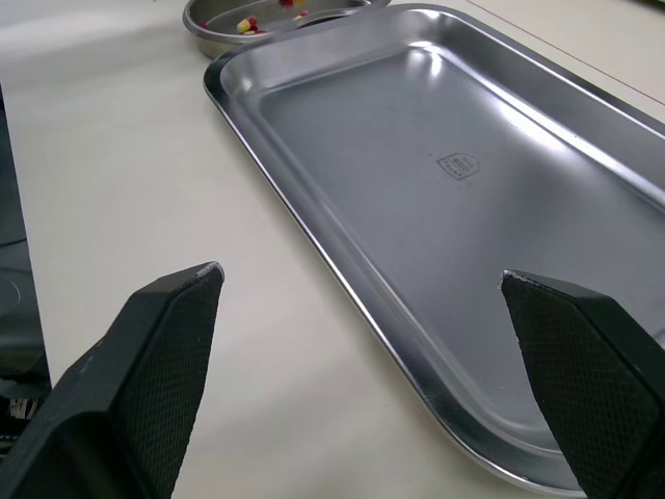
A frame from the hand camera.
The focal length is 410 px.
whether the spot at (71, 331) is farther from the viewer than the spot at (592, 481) yes
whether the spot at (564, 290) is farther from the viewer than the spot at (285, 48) no
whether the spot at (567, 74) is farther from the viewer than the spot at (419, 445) yes
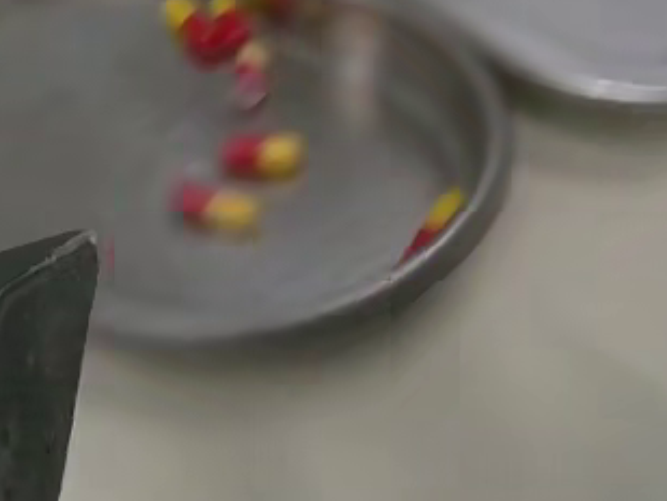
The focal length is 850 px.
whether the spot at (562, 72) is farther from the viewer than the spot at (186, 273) yes
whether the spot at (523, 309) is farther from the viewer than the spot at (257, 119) no
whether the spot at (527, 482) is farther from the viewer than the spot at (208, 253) no
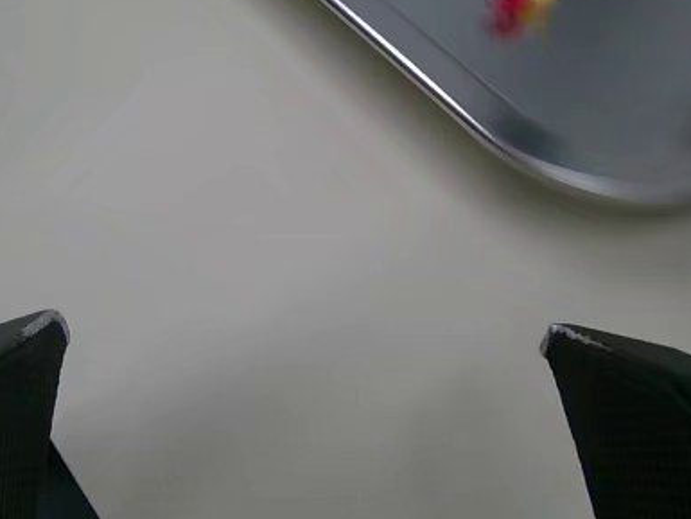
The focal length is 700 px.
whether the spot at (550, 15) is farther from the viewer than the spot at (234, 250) yes
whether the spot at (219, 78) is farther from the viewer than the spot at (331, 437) yes
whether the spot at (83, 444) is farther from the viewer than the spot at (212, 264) no
